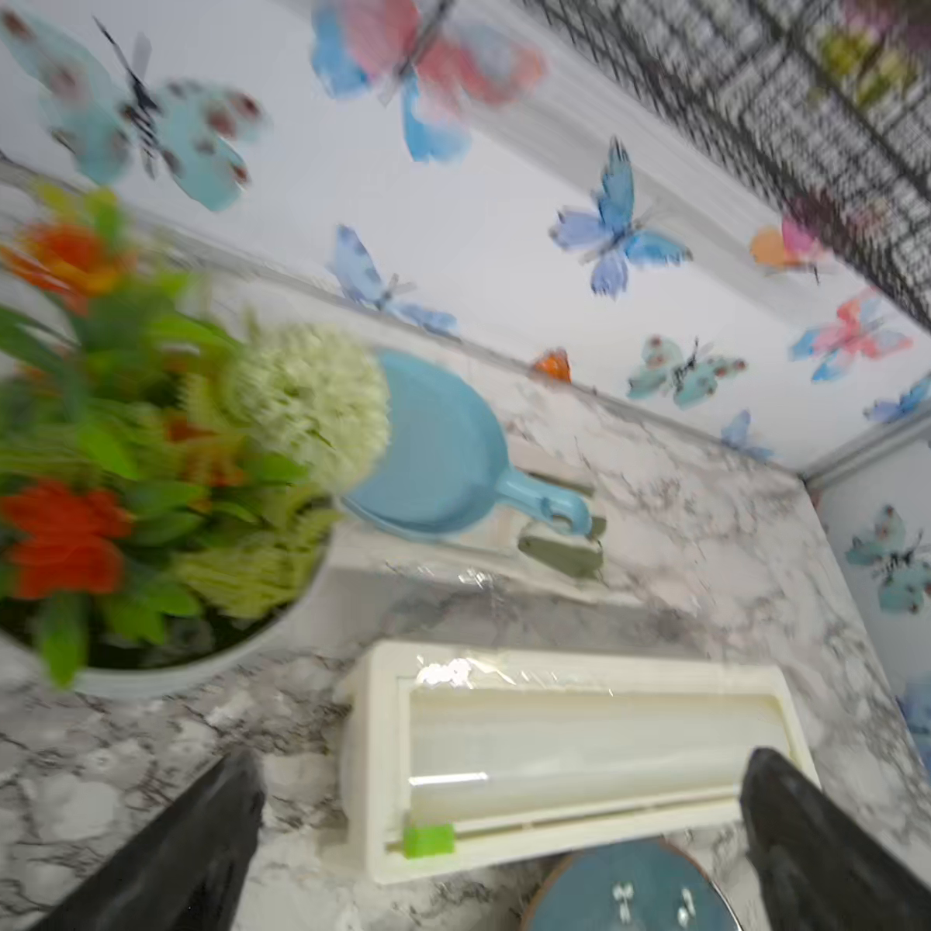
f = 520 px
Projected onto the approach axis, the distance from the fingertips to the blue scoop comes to 12 in.
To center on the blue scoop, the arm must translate left.
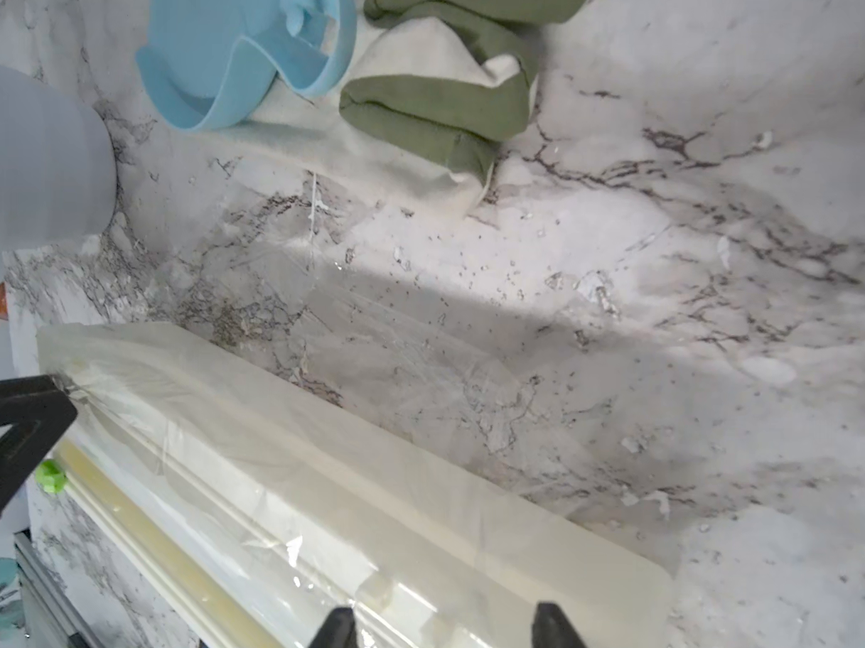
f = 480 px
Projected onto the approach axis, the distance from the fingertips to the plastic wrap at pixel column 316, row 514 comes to 2 in.
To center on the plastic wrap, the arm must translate left.
